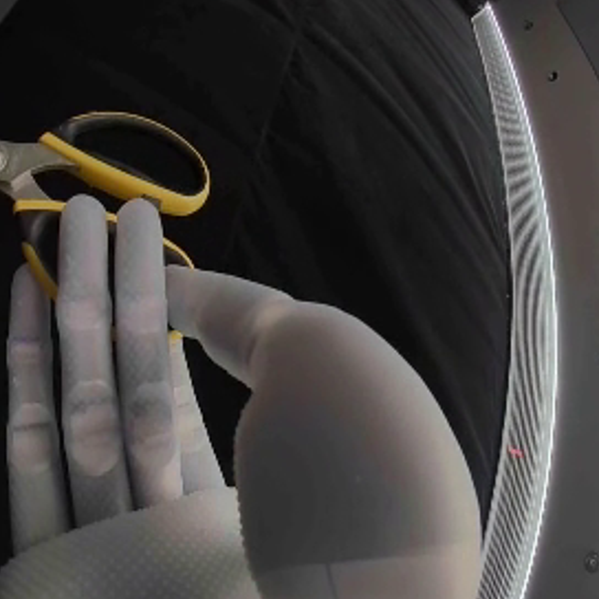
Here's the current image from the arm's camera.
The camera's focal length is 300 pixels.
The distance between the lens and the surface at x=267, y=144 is 65.5 centimetres.
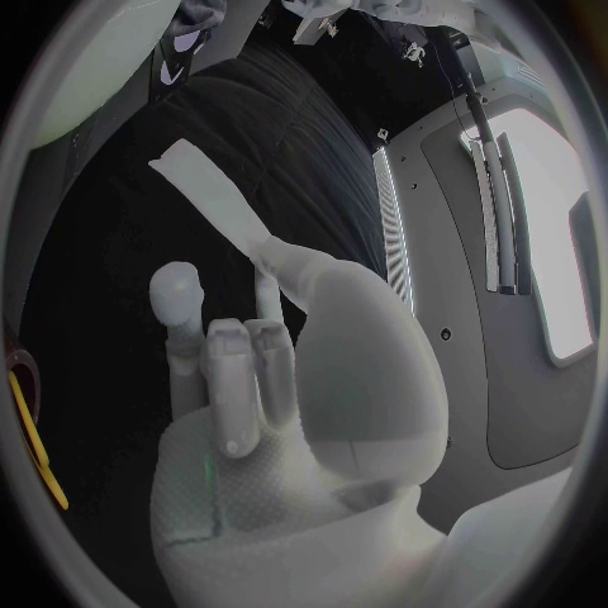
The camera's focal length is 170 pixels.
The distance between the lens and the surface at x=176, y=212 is 45.8 centimetres.
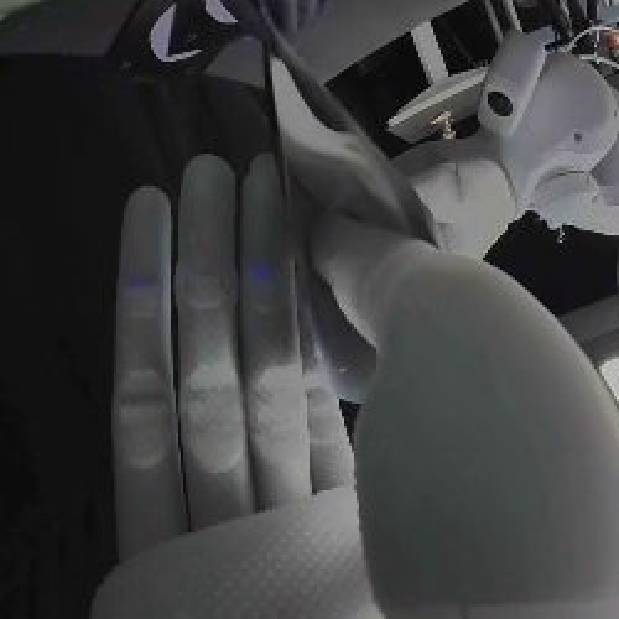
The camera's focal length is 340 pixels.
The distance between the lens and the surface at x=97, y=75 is 25.0 centimetres.
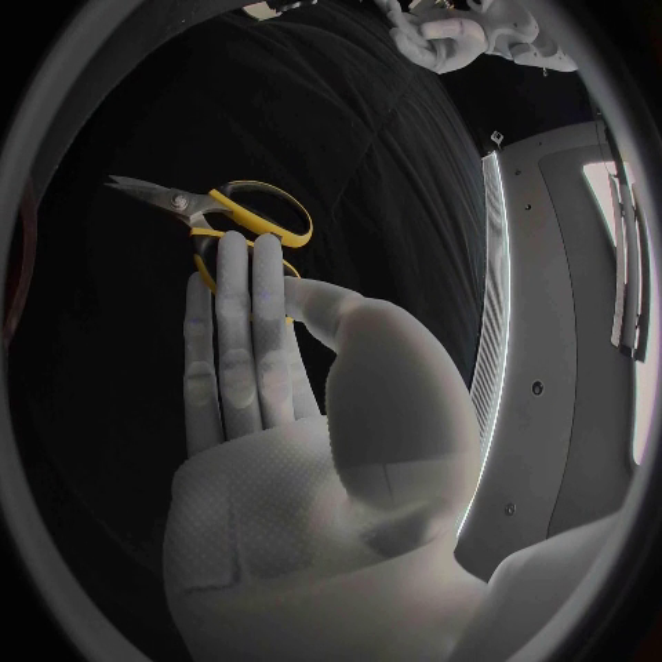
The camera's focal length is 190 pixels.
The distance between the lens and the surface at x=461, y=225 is 100.8 centimetres.
